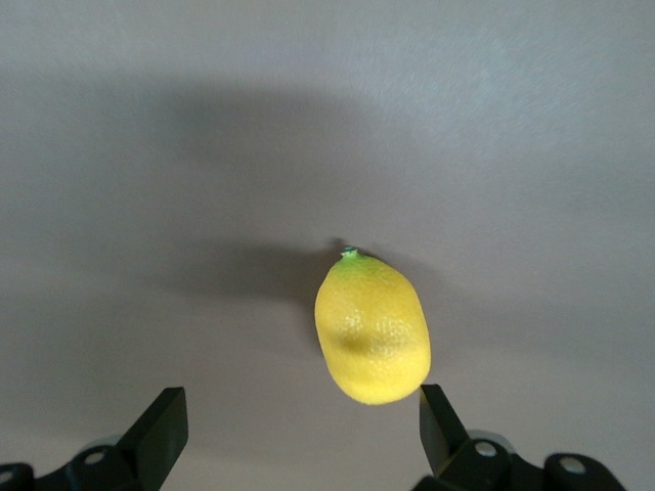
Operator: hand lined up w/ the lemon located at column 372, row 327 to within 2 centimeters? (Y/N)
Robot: N
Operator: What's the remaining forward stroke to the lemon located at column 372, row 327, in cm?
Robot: 3.3 centimeters
